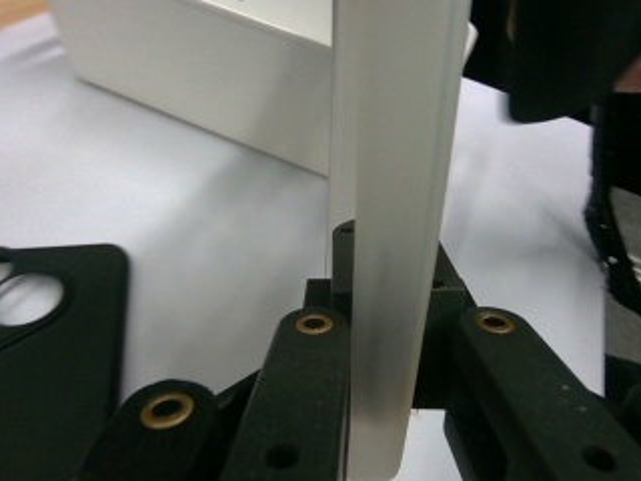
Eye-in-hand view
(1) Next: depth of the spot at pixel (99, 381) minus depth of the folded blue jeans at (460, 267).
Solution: I can't spot any folded blue jeans.
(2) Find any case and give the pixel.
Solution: (395, 229)
